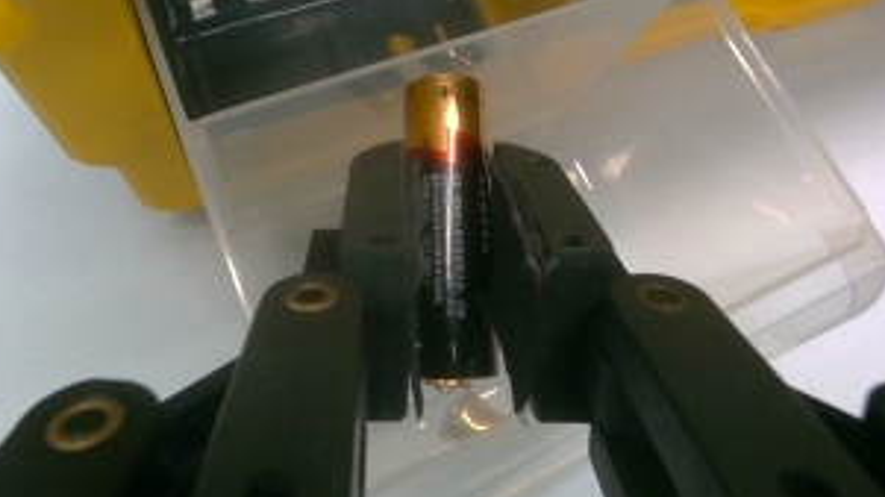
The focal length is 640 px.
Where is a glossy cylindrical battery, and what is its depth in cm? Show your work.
Location: (442, 95)
Endpoints: (443, 74), (459, 376)
Span in the image = sqrt((459 - 443)^2 + (376 - 74)^2) = 302 px
Real span: about 4.8 cm
Distance = focal length * real span / span in the image = 640 * 4.8 / 302 = 10.2 cm
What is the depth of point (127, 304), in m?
0.198
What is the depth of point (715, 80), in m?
0.145
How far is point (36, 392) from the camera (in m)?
0.185
